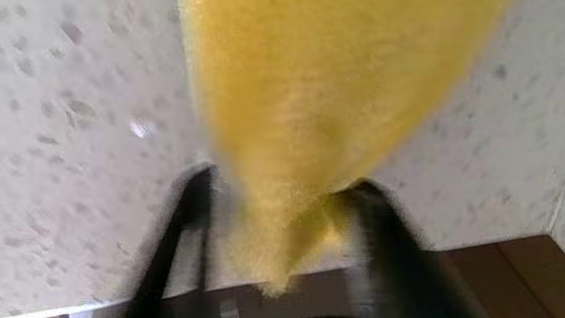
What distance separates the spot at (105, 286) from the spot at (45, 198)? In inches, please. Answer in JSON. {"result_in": 1.4}
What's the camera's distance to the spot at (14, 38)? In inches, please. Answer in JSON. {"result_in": 4.5}
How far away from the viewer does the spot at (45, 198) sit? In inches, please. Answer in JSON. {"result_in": 5.3}
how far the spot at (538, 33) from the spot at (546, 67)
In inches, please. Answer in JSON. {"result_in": 0.4}
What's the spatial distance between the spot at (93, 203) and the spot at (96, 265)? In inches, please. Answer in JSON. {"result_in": 0.9}
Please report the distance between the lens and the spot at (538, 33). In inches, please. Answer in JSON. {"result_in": 5.4}
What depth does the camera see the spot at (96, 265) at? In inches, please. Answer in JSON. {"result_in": 5.9}
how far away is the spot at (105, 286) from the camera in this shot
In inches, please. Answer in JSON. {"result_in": 6.1}
